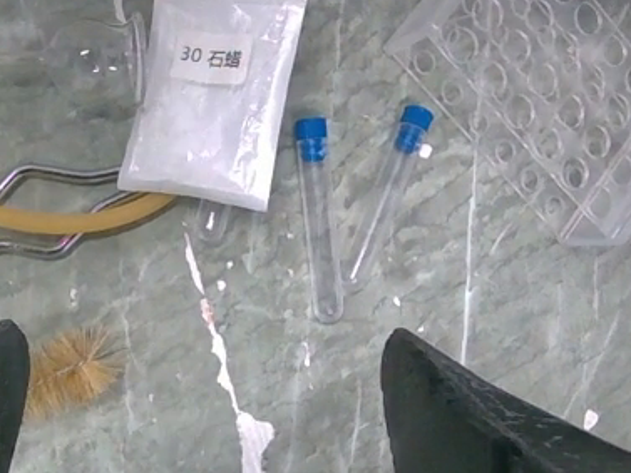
(1) camera to the surface at (112, 42) distance pls
Options: 15.7 cm | 27.3 cm | 82.8 cm | 47.6 cm
Solution: 27.3 cm
(2) Quick one: the surface at (2, 345) nearer the lens than the surface at (571, 398)?
Options: No | Yes
Solution: Yes
(3) Check if the surface at (71, 96) is closer to camera than the surface at (474, 166).
Options: Yes | No
Solution: Yes
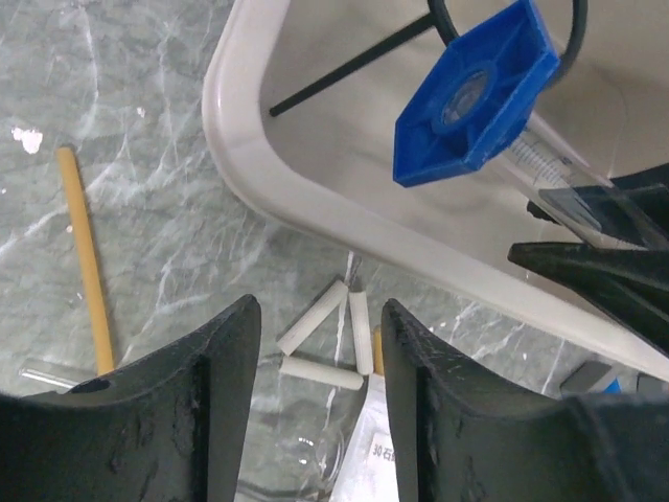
(4) camera to the surface at (610, 24) distance pls
Options: 56.6 cm | 88.0 cm | 36.4 cm | 136.8 cm
Solution: 36.4 cm
(5) Quick one: the surface at (98, 384) nearer the lens than the surface at (189, 190)?
Options: Yes | No
Solution: Yes
(6) Check if the surface at (352, 174) is closer to camera than the surface at (625, 241).
Options: Yes | No
Solution: No
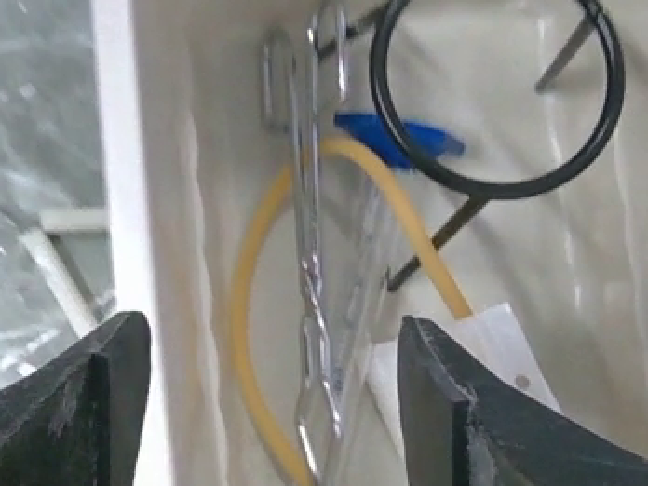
(7) camera to the surface at (265, 485) distance pls
Options: 126.9 cm | 36.4 cm | 55.2 cm | 83.7 cm
Solution: 36.4 cm
(8) Quick one: the surface at (151, 107) nearer the lens than the surface at (462, 12)?
Options: Yes | No
Solution: Yes
(9) Check if the surface at (324, 464) is closer to camera than the surface at (99, 434).
Options: No | Yes
Solution: No
